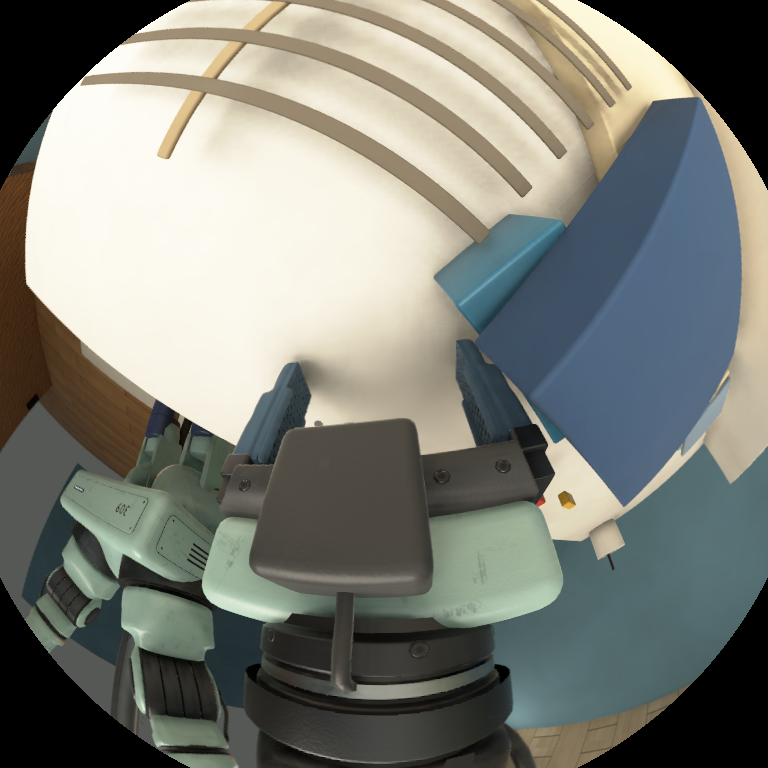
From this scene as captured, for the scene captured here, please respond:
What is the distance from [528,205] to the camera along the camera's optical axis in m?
0.105

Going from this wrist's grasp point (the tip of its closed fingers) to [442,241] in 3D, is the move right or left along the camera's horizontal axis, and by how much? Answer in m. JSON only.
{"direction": "right", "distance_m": 0.035}

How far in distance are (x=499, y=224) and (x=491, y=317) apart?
0.060m

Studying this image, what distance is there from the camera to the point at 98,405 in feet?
3.943

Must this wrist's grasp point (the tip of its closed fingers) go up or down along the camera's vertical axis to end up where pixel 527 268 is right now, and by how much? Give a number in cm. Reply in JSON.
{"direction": "up", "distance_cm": 3.6}

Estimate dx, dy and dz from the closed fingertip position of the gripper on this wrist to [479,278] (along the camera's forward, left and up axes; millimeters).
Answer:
(-66, -41, 33)

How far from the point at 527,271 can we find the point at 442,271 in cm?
5.1

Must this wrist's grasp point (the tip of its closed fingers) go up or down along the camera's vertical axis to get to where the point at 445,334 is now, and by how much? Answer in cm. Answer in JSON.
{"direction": "up", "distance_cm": 2.2}

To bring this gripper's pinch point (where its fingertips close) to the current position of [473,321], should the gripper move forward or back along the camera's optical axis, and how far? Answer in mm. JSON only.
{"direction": "back", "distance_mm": 60}

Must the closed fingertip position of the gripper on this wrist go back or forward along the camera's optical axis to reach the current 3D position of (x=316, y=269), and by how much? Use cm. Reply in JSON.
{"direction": "back", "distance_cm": 2.8}

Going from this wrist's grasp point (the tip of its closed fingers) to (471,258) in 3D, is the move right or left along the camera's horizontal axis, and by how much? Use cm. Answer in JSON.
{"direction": "right", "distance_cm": 4.5}

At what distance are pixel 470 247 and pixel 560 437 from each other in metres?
0.134

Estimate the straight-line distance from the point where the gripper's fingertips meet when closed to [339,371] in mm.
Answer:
29

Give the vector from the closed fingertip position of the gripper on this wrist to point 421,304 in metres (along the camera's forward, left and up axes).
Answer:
(-0.014, -0.025, 0.037)

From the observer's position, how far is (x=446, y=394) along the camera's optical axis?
0.184 metres

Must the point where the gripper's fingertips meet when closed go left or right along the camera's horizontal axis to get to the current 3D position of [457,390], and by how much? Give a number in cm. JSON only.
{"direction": "right", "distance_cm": 5.6}

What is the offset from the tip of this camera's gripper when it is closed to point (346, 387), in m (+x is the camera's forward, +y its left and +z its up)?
(0.021, 0.023, -0.011)

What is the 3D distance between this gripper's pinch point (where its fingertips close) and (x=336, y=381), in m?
0.035

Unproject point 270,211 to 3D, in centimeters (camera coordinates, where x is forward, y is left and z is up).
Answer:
(10.8, 6.1, 9.2)

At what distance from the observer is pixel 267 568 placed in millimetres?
32
